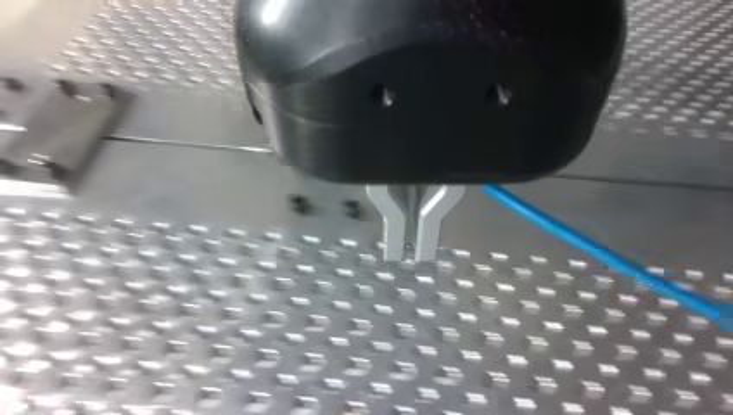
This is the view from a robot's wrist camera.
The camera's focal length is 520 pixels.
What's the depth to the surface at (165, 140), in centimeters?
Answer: Looks like 33.0 cm.
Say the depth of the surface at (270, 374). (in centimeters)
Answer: The surface at (270, 374) sits about 22.7 cm away.
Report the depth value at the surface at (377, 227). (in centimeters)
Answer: Close to 28.7 cm.
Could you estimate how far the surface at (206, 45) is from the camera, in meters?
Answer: That's 0.408 m.
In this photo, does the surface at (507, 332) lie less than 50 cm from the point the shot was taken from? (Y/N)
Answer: Y.
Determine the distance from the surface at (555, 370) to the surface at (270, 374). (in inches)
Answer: It comes to 4.9 in.
